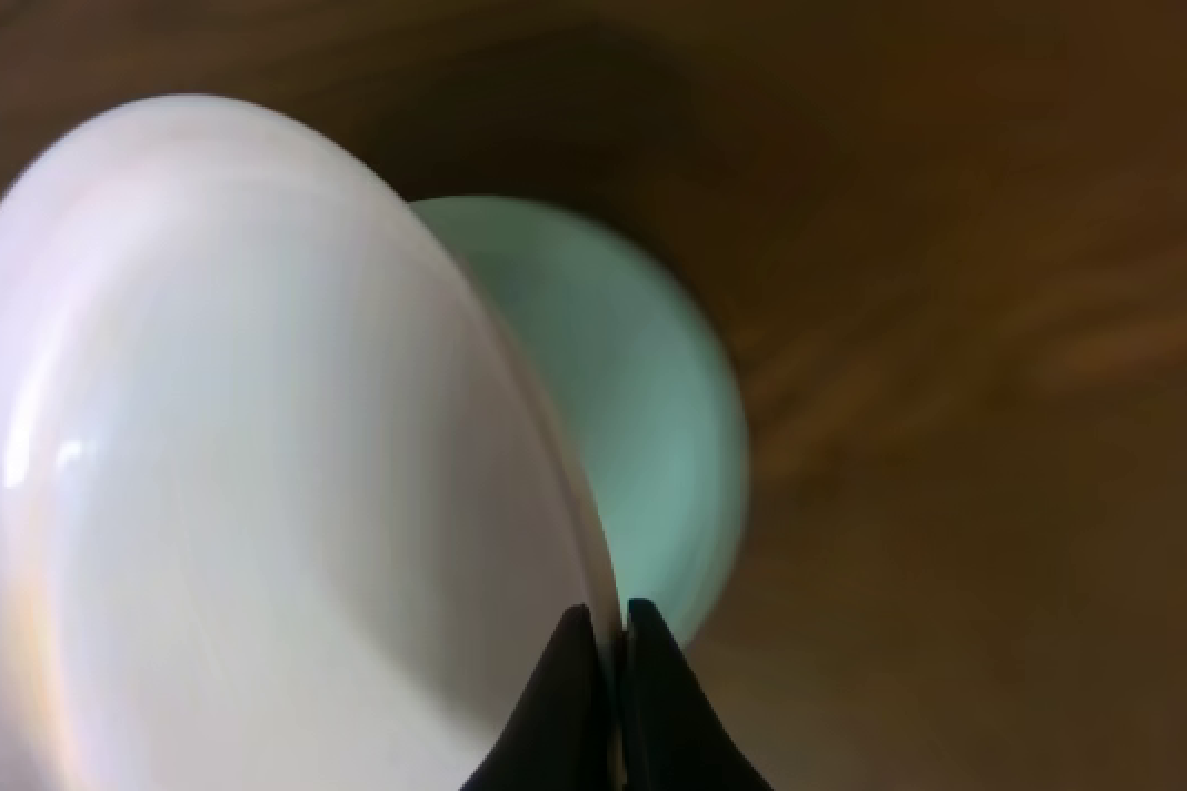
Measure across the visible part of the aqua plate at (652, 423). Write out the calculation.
Physical size ≈ 15.7 cm
Edge pixels: (527, 201), (725, 576)
Size in pixels = sqrt((725 - 527)^2 + (576 - 201)^2) = 424 px
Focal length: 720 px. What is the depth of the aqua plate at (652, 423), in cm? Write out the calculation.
Distance from the camera = focal length * physical size / size in pixels = 720 * 15.7 / 424 = 26.7 cm
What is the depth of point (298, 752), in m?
0.129
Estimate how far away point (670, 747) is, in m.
0.059
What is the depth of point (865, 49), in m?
0.279
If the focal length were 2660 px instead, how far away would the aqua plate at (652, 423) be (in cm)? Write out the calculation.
Distance from the camera = focal length * physical size / size in pixels = 2660 * 15.7 / 424 = 98.5 cm
